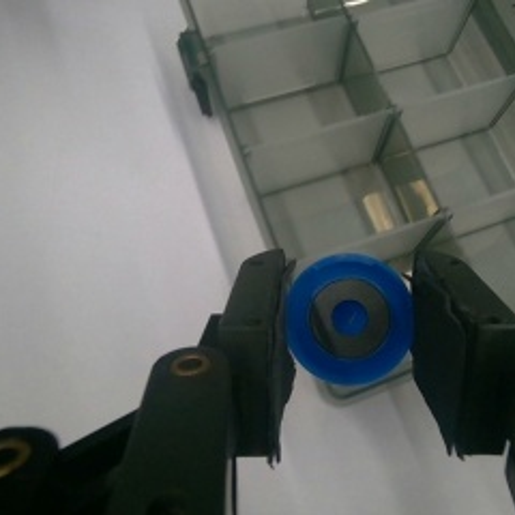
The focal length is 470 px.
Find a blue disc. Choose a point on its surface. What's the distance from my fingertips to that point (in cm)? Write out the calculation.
Where the fingertips would meet: pixel (345, 284), depth ≈ 11.2 cm
Blue disc: pixel (357, 318), depth ≈ 9.0 cm
Forward = object depth − fingertip depth = 9.0 − 11.2 = -2.2 cm
Right of the fingertips ≈ 0.1 cm
Down from the fingertips ≈ 0.5 cm
Total distance = √(forward² + right² + down²) = √((-2.2)² + 0.1² + 0.5²) = 2.3 cm
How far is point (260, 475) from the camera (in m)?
0.180
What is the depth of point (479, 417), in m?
0.071
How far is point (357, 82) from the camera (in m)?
0.215
